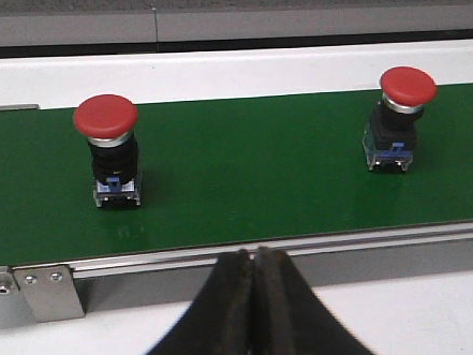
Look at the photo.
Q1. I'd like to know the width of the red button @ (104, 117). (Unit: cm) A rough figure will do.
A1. 4cm

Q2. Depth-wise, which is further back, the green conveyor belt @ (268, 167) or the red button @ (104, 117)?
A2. the green conveyor belt

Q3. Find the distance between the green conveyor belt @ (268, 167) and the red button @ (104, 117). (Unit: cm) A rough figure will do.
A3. 14cm

